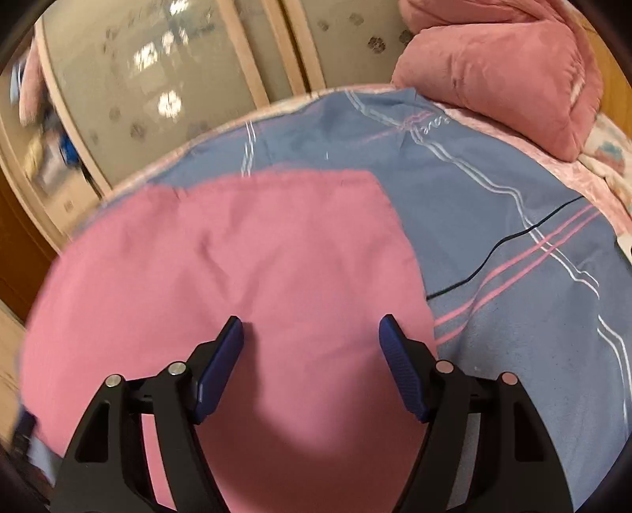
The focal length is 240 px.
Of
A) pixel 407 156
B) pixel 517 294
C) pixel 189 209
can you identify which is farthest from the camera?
pixel 407 156

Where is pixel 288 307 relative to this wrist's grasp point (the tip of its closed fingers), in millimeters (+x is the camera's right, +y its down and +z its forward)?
(-16, -8, 11)

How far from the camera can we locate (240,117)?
2.563 feet

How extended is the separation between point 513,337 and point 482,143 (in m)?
0.347

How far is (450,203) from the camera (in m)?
0.246

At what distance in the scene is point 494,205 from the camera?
8.66 inches

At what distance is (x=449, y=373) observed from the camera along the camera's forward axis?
0.230ft

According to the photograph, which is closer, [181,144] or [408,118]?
[408,118]

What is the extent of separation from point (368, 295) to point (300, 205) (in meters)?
0.096

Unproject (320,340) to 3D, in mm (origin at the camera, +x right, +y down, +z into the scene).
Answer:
(4, 44, 126)

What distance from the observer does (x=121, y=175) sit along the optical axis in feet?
2.591

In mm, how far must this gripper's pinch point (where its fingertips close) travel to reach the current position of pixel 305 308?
13

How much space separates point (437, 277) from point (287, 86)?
95.7cm

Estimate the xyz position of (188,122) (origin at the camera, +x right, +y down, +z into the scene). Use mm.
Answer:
(-491, -537, 766)

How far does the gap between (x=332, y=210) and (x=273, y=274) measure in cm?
7.2

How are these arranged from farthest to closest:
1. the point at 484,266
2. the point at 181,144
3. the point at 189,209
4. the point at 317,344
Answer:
the point at 181,144
the point at 189,209
the point at 484,266
the point at 317,344

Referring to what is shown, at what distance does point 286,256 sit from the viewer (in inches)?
6.38

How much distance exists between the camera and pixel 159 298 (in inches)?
5.76

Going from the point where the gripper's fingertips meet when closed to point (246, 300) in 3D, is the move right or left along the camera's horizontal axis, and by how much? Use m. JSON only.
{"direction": "left", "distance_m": 0.042}

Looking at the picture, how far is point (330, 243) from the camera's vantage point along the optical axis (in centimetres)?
16.7

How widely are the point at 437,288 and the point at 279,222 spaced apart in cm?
13.8

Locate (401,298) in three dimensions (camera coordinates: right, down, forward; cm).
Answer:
(5.1, 2.3, 13.5)

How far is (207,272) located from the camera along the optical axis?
0.520ft

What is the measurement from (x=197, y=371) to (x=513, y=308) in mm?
212

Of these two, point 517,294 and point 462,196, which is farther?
point 462,196

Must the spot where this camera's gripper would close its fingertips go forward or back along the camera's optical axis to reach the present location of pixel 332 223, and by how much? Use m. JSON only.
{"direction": "forward", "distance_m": 0.050}

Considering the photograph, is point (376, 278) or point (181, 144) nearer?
point (376, 278)
